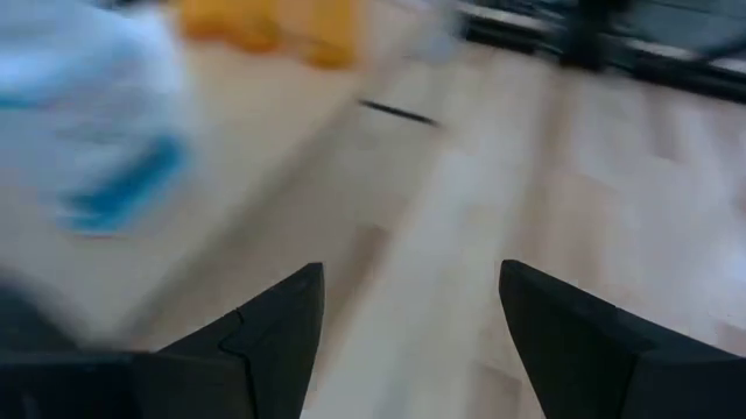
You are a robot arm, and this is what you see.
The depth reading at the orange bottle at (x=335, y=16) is 8.5 inches.
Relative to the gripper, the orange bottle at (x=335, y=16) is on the left.
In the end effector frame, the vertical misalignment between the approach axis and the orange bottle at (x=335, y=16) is 3.5 inches up.
